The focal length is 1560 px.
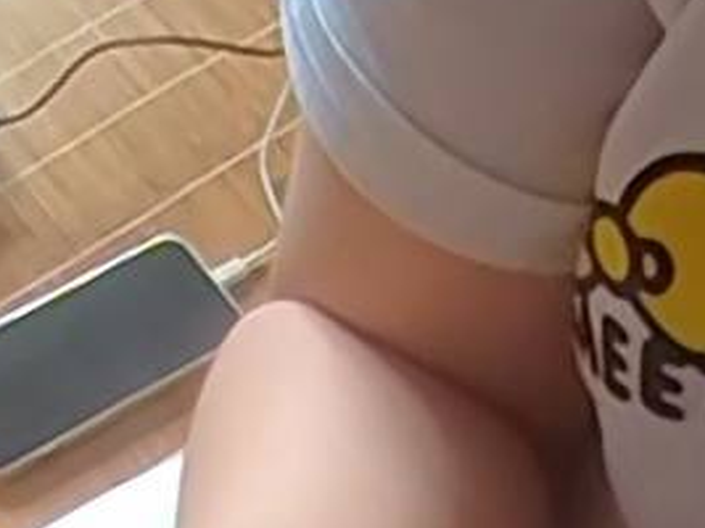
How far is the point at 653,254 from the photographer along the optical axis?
31.3cm

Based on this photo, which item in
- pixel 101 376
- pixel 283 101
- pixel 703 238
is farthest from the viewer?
pixel 283 101

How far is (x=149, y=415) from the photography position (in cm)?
71.4

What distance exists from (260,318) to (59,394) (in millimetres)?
299

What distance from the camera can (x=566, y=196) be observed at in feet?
1.130

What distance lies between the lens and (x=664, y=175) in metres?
0.302

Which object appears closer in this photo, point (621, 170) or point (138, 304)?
point (621, 170)

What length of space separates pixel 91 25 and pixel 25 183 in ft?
0.349

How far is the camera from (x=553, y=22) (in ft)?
1.042

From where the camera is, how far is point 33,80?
0.813 meters

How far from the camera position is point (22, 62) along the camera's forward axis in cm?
82.7

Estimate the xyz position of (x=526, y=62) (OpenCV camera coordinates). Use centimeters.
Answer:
(3.5, -4.1, 32.4)

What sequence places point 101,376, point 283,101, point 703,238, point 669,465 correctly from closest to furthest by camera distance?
point 703,238
point 669,465
point 101,376
point 283,101

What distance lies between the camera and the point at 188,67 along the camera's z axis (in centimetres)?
81.2

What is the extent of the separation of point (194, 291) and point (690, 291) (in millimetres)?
459

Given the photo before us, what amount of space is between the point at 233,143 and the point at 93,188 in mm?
75

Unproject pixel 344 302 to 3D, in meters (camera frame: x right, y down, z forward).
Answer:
(-0.002, 0.010, 0.399)

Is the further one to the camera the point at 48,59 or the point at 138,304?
the point at 48,59

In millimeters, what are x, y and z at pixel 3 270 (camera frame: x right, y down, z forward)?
(-170, 3, 754)

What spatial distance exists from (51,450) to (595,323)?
410 mm

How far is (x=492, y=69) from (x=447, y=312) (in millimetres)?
85

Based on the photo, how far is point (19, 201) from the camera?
782 mm

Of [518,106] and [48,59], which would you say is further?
[48,59]
